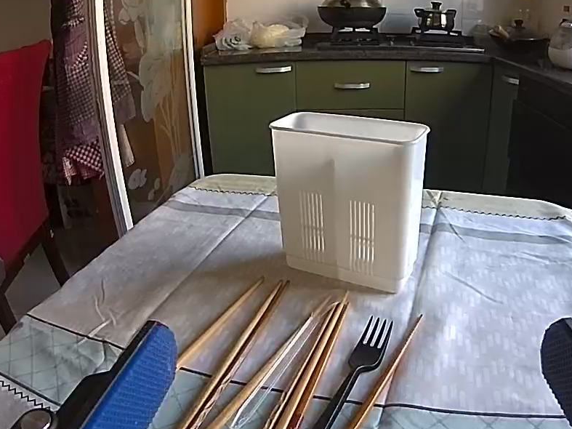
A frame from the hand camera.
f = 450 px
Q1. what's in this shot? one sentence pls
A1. A kitchen scene with a cloth-covered table holding a white slotted container, several wooden chopsticks and a black fork, with green cabinets and a stove behind.

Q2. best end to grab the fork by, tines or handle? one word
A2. Handle

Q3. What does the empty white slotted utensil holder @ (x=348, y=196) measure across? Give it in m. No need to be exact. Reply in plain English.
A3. 0.14 meters, roughly.

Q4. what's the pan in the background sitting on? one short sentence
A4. It's sitting on the stove.

